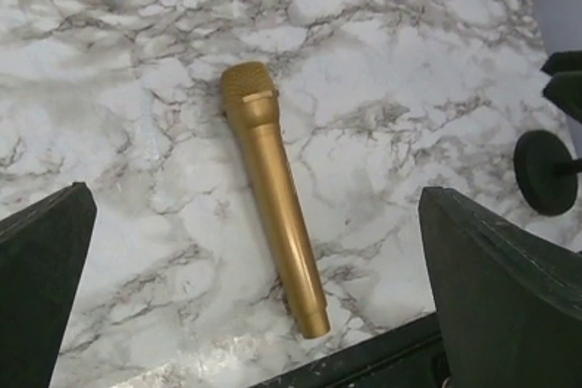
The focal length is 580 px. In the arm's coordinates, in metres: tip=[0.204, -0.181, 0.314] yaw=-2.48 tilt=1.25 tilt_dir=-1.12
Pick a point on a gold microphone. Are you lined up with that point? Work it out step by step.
Gold microphone: at (249, 94)
Spot straight below the gripper: (41, 275)
Error right in the picture ≈ 0.135 m
Error up in the picture ≈ 0.144 m
Picture right, in the arm's axes = (cos(yaw), sin(yaw)) = (cos(-2.48), sin(-2.48)) = (-0.789, -0.614)
Picture up, in the arm's axes = (-sin(yaw), cos(yaw)) = (0.614, -0.789)
Move = error right × picture right + error up × picture up = 0.135 × (-0.789, -0.614) + 0.144 × (0.614, -0.789) = (-0.018, -0.197) m
New position = tip + move = (0.204, -0.181) + (-0.018, -0.197) = (0.186, -0.378) m
Length of the move = √((-0.018)² + (-0.197)²) = 0.198 m
Lined up (within 0.02 m)? 0.198 ≥ 0.02, so no
